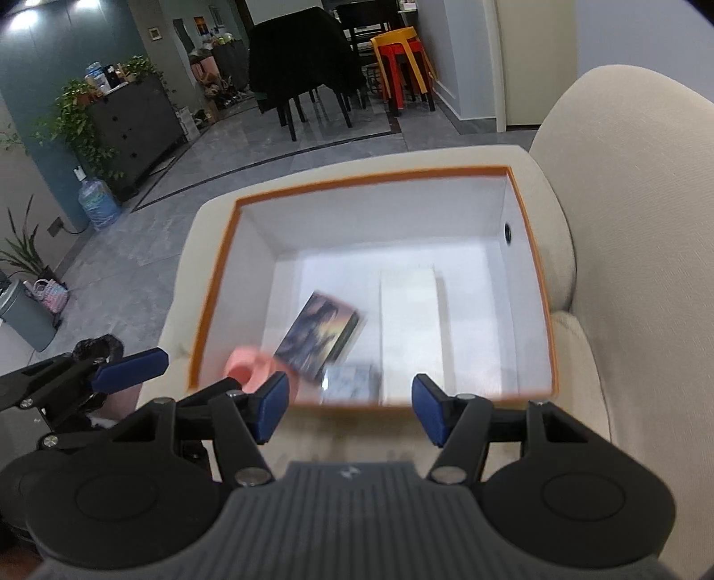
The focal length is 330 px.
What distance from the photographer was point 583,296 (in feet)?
1.126

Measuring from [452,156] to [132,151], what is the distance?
9.707 feet

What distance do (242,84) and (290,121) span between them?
10.660 ft

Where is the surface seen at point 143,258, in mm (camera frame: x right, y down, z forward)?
(-1129, -226, 1549)

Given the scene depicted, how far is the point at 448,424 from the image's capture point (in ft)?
0.310

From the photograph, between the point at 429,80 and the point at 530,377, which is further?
the point at 429,80

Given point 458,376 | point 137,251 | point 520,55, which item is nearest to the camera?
point 458,376

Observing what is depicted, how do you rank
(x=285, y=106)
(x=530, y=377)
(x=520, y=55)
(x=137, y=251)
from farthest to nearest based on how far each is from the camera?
(x=285, y=106), (x=137, y=251), (x=520, y=55), (x=530, y=377)

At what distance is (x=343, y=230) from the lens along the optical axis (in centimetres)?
38.8

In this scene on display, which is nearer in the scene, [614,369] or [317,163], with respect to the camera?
[614,369]

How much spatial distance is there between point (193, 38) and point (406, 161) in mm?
5237

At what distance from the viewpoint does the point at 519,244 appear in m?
0.280

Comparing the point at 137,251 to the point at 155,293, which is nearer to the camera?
the point at 155,293

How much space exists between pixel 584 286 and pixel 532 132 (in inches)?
64.64

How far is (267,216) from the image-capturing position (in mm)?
369

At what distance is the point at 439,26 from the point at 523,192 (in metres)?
1.578

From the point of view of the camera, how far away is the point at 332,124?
2094 mm

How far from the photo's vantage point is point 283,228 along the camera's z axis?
0.390 metres

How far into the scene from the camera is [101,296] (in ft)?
4.755

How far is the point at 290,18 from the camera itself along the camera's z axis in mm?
1339

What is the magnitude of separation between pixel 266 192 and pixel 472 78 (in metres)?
1.613

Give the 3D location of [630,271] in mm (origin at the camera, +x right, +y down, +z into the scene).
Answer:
(286, -30, 254)

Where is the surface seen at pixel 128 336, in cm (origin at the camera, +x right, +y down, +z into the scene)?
(-92.3, 14.9, 115.8)
